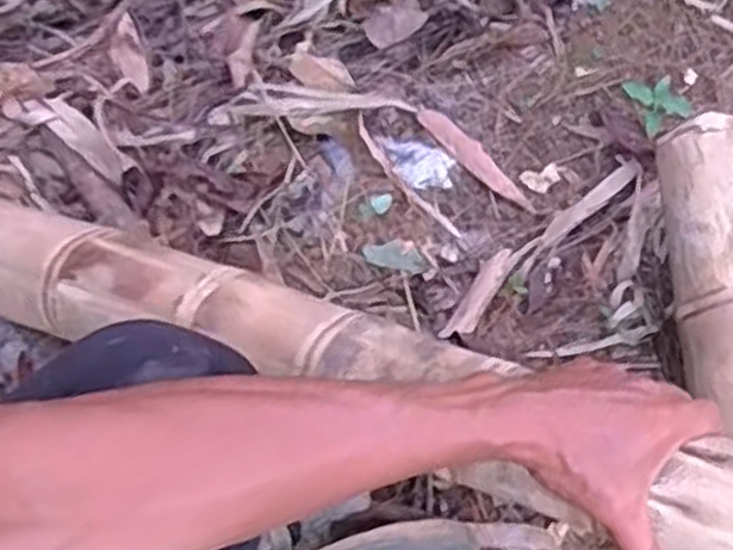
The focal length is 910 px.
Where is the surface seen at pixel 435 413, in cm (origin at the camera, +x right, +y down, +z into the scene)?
(3.4, 6.5, 42.9)

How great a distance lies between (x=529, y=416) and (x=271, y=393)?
0.429 ft

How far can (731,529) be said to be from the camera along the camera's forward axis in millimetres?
446

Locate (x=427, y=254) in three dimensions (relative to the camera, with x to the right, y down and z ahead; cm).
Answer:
(5.1, -1.5, 71.8)

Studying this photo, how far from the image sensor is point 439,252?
2.371 ft

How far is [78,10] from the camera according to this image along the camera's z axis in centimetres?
110.1

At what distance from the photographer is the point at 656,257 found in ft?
2.245

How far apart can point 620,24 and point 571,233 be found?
252 mm

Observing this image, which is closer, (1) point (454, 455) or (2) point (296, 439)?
(2) point (296, 439)

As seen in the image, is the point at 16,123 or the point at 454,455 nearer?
the point at 454,455

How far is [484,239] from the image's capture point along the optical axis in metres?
0.727

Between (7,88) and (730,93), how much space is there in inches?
25.27

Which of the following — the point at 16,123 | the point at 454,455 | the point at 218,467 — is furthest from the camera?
the point at 16,123

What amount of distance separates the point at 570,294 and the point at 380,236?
0.162m

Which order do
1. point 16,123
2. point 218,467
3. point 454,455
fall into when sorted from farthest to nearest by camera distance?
1. point 16,123
2. point 454,455
3. point 218,467

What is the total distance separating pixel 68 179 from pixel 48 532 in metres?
0.564

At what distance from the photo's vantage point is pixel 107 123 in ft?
2.863

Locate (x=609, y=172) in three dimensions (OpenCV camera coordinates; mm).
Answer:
(203, -86, 736)

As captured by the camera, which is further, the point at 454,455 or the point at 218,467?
the point at 454,455

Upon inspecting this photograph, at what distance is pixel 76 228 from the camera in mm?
706

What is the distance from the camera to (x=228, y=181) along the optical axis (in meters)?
0.812

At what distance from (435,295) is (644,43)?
0.309 metres

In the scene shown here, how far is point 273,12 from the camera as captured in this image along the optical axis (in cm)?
98.9
